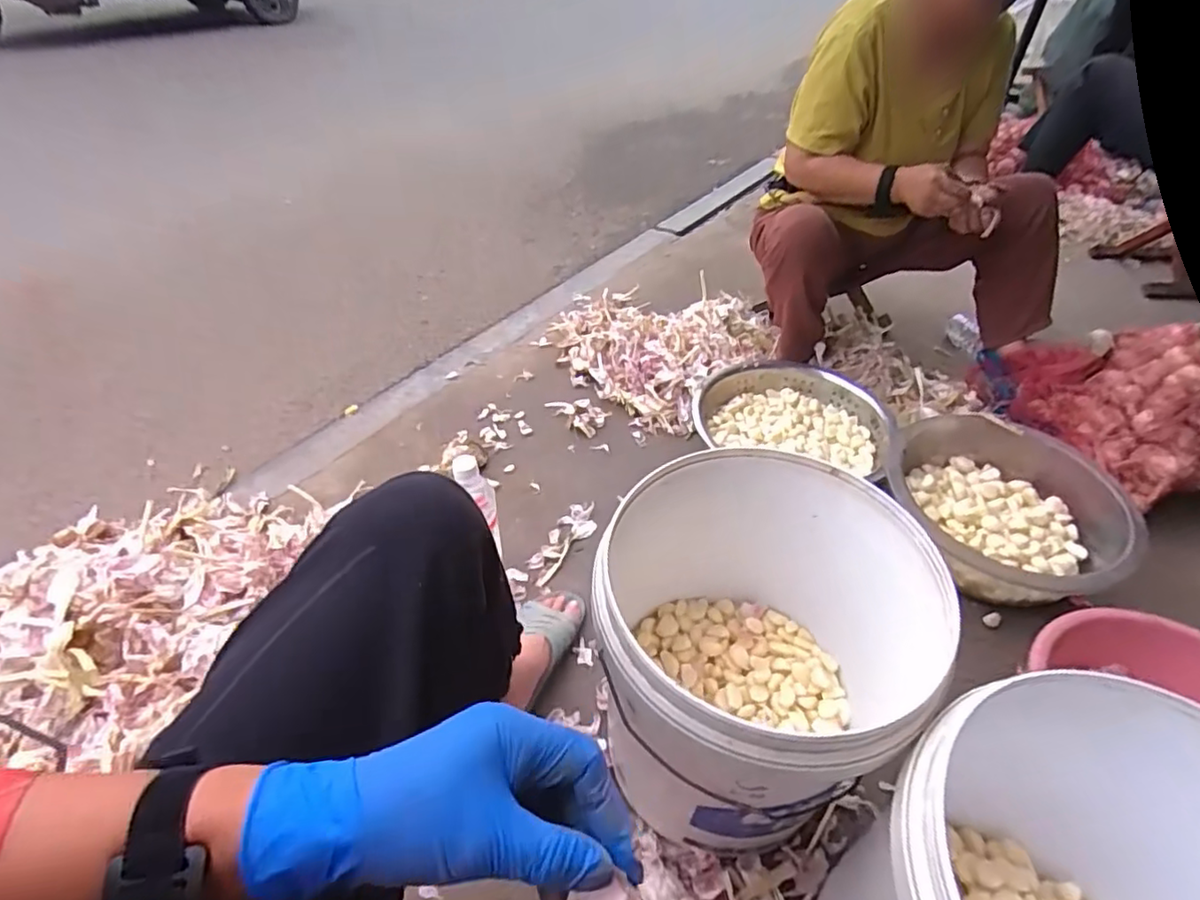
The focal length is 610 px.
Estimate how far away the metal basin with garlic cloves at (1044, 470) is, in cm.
100.6
